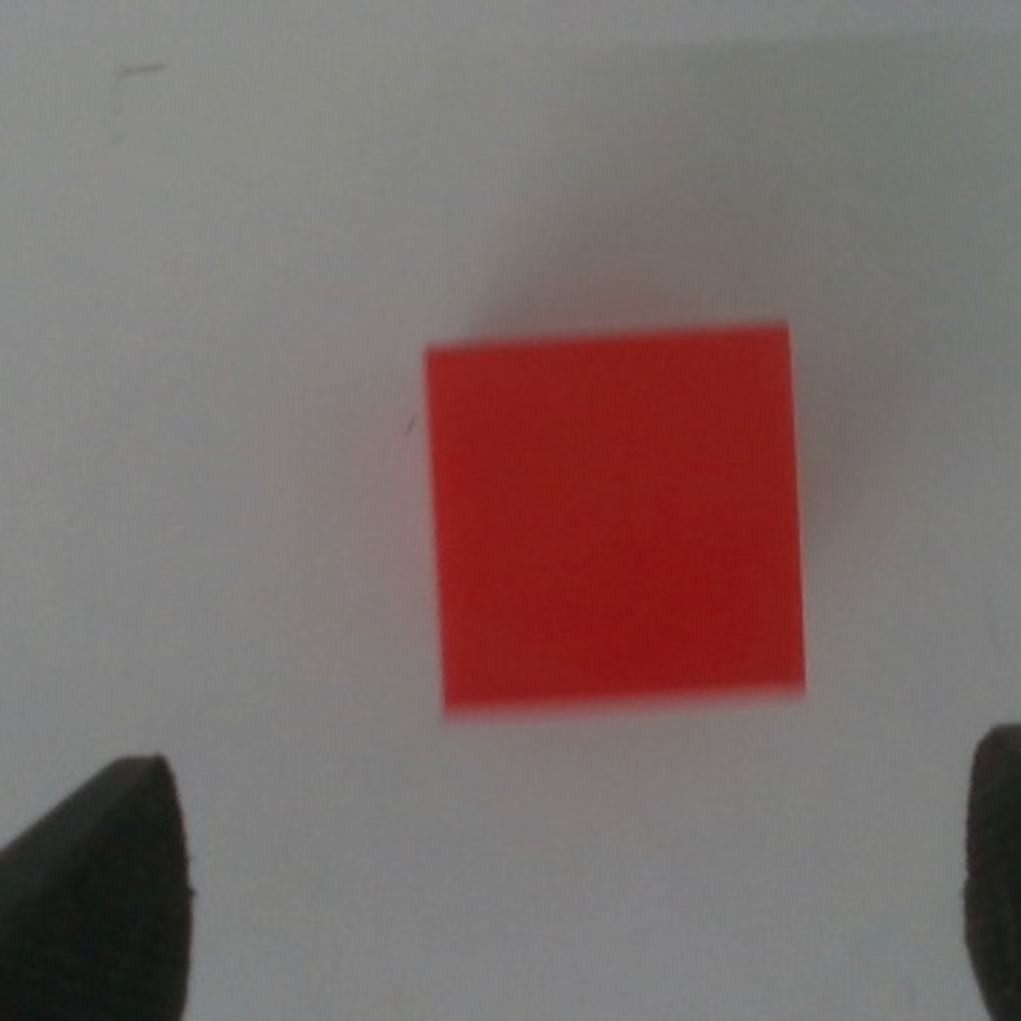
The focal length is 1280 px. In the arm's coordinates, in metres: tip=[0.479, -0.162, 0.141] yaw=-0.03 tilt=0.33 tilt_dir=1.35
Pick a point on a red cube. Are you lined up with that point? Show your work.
Red cube: at (616, 517)
Going straight down, the gripper lands at: (556, 729)
Gap right in the picture ≈ 0.008 m
Gap up in the picture ≈ 0.028 m
Picture right, in the arm's axes = (cos(yaw), sin(yaw)) = (cos(-0.03), sin(-0.03)) = (1.000, -0.030)
Picture up, in the arm's axes = (-sin(yaw), cos(yaw)) = (0.030, 1.000)
Move = gap right × picture right + gap up × picture up = 0.008 × (1.000, -0.030) + 0.028 × (0.030, 1.000) = (0.009, 0.028) m
Goal = tip + move = (0.479, -0.162) + (0.009, 0.028) = (0.488, -0.134) m
Length of the move = √(0.009² + 0.028²) = 0.029 m
Lined up (within 0.02 m)? 0.029 ≥ 0.02, so no
